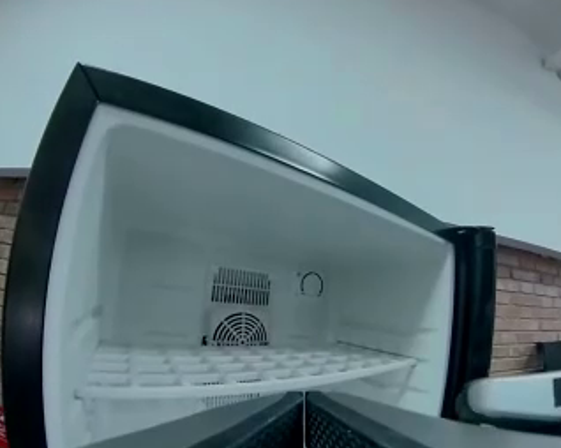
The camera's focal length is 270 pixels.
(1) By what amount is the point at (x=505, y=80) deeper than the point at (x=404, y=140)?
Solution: 177 millimeters
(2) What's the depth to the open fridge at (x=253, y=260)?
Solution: 379 millimeters
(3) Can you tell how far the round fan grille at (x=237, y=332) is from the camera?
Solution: 339 millimeters
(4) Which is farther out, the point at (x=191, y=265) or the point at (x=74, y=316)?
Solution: The point at (x=191, y=265)
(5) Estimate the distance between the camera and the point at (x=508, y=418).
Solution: 103 millimeters
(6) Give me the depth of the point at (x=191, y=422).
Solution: 71 millimeters
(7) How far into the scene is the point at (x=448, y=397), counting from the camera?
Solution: 243 millimeters
